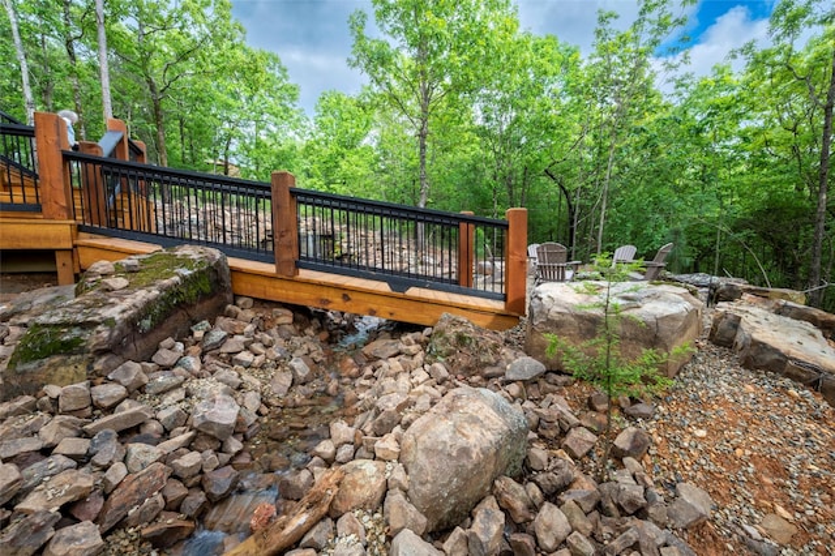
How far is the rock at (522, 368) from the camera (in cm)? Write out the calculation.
Edges: (505, 370), (546, 369)
Real size ~ 34.8 cm
Size in the image = sqrt((546 - 505)**2 + (370 - 369)**2) = 41 px
Focal length ~ 330 px
Depth = focal length * real size / size in the image = 330 * 34.8 / 41 = 280.1 cm
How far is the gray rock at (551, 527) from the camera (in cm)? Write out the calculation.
Edges: (566, 516), (538, 546)
Real size ~ 20.4 cm
Size in the image = sqrt((566 - 538)**2 + (546 - 516)**2) = 41 px
Depth = focal length * real size / size in the image = 330 * 20.4 / 41 = 164.2 cm
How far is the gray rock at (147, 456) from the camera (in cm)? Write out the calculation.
Edges: (125, 455), (163, 455)
Real size ~ 22.2 cm
Size in the image = 163 - 125 = 38 px
Depth = focal length * real size / size in the image = 330 * 22.2 / 38 = 192.8 cm
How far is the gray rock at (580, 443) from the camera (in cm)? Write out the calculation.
Edges: (588, 430), (569, 455)
Real size ~ 20.9 cm
Size in the image = sqrt((588 - 569)**2 + (455 - 430)**2) = 31 px
Depth = focal length * real size / size in the image = 330 * 20.9 / 31 = 222.5 cm
